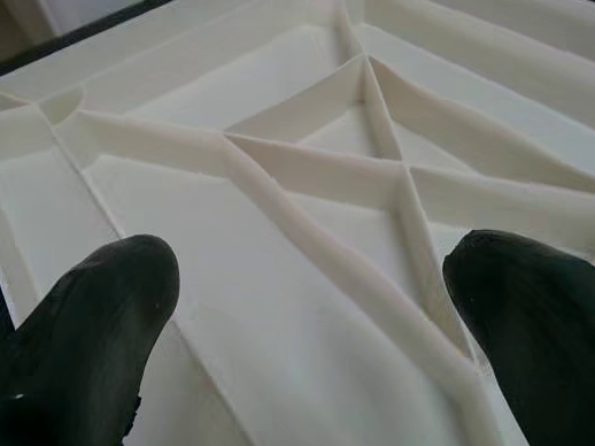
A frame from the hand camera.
What distance is the point at (435, 29) from the camera at?
1) 17.2 inches
2) 6.8 inches
3) 10.8 inches
3
Give me the difference in range between the point at (438, 432) and the point at (489, 281), the first being farther.
1) 3.1 inches
2) 2.2 inches
3) 1.5 inches
2
The point at (468, 240) vs the point at (30, 276): is the first one nearer the camera?
1) Yes
2) No
1
